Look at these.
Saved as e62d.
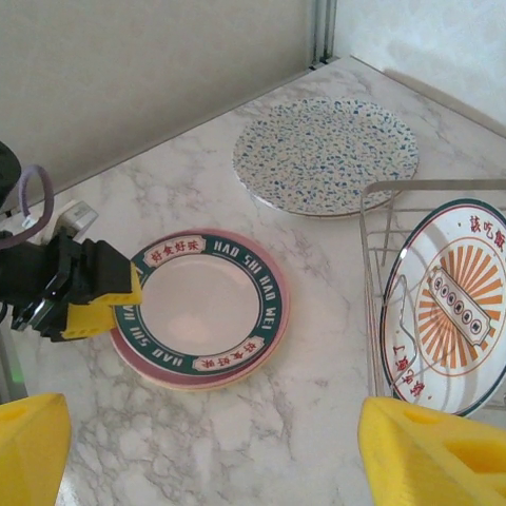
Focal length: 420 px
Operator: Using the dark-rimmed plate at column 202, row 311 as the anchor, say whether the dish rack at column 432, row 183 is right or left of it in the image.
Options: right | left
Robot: right
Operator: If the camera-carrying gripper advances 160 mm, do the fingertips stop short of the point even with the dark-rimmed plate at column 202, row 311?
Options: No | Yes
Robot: Yes
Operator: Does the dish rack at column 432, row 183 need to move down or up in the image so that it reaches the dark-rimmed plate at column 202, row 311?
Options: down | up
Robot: down
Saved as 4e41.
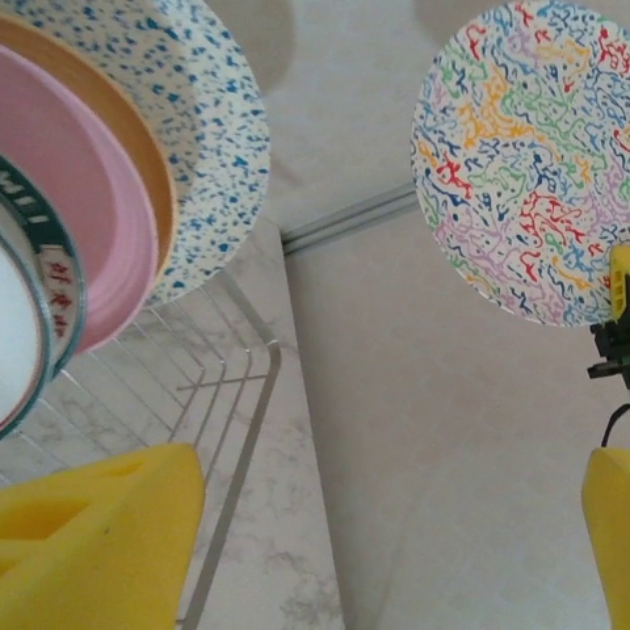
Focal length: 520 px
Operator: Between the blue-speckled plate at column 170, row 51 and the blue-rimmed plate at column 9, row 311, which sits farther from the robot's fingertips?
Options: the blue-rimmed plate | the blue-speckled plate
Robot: the blue-speckled plate
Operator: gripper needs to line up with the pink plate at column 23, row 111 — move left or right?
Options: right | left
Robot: left
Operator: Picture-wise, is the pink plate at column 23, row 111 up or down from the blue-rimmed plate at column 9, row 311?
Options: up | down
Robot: up
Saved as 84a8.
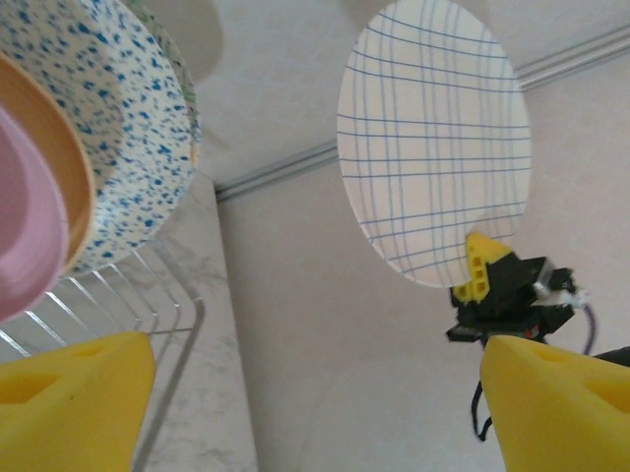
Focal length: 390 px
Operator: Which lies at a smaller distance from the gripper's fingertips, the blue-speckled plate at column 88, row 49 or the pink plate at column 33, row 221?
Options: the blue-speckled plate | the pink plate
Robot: the pink plate
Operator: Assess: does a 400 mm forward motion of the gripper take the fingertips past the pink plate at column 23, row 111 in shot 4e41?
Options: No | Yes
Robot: Yes
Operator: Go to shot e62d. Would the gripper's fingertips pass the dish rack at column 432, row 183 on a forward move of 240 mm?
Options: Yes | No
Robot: No
